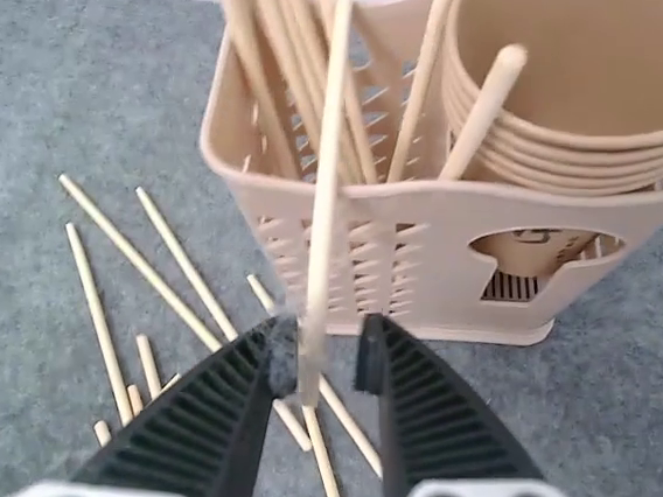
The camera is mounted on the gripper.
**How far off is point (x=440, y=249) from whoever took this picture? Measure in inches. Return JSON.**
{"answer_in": 7.1}

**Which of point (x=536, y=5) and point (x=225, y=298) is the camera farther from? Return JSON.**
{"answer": "point (x=225, y=298)"}

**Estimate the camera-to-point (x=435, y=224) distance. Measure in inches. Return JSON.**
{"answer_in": 6.4}

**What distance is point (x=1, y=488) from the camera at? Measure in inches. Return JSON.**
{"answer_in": 10.5}

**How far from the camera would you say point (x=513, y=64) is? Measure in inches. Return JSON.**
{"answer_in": 4.2}

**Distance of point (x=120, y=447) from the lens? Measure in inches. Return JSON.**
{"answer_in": 3.4}

